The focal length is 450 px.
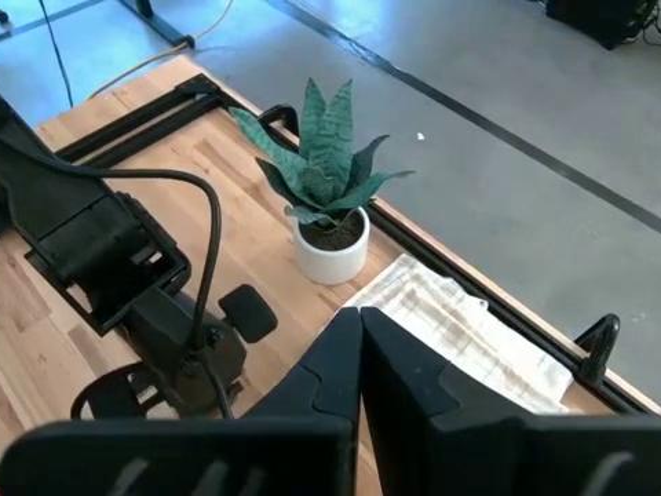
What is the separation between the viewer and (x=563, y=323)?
4.962ft

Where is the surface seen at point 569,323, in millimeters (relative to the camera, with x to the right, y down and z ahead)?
(802, 253, 1513)

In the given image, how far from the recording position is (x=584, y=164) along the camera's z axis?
76.07 inches

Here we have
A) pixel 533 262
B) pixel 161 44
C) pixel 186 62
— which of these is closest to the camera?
pixel 186 62

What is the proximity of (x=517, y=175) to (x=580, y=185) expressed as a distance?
0.254 m

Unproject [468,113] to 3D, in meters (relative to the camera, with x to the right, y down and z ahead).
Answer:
(0.652, -0.633, 2.126)

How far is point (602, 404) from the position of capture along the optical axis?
51.1 cm

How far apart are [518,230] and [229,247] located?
139.7 cm

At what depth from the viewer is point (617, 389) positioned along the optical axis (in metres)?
0.511

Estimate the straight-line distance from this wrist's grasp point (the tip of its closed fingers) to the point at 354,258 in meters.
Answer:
0.466

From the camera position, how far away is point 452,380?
70 mm

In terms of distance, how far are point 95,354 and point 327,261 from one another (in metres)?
0.309

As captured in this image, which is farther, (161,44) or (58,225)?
(161,44)

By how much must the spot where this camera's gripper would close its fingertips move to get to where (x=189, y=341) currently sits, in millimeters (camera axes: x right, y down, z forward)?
(-101, 42, 183)

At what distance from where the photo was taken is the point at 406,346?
8.3 cm

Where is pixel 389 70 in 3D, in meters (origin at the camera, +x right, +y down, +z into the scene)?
(0.303, -0.919, 2.335)

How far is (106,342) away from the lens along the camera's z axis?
0.556 meters

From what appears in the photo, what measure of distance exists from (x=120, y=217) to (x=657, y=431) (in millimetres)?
321

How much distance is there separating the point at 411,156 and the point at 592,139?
2.711 feet

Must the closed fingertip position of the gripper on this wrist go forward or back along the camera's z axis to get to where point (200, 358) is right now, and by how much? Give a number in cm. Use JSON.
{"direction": "forward", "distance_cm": 19.1}

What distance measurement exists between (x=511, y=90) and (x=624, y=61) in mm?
679

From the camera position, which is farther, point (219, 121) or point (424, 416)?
point (219, 121)

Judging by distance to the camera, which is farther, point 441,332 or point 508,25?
point 508,25

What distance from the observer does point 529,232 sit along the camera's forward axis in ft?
5.669

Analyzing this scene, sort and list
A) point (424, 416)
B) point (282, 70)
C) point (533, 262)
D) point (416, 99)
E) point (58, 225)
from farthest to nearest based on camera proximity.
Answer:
point (282, 70) → point (416, 99) → point (533, 262) → point (58, 225) → point (424, 416)

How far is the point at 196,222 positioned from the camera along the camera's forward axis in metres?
0.665

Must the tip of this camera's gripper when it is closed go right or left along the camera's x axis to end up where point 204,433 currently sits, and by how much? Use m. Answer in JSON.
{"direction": "left", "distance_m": 0.018}
